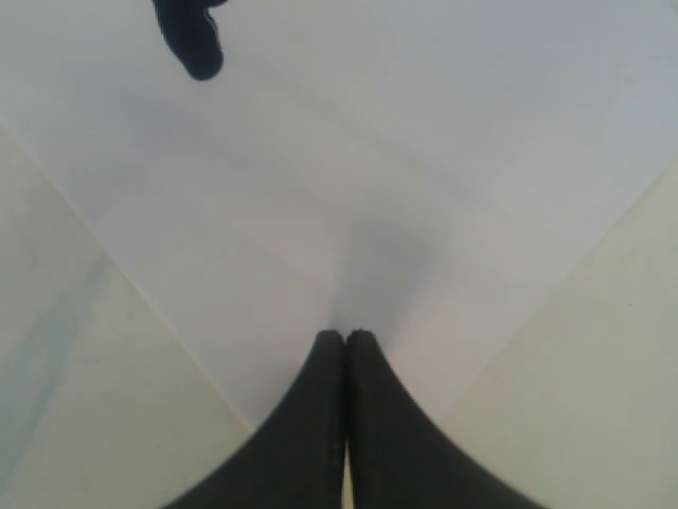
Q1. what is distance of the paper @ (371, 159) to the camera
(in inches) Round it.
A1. 6 in

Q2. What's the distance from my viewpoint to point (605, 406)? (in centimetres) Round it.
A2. 16 cm

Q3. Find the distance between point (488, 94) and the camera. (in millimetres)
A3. 163 mm

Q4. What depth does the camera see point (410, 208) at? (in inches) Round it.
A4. 6 in

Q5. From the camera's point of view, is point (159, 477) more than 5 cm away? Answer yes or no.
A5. yes

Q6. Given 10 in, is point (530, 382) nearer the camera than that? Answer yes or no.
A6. yes

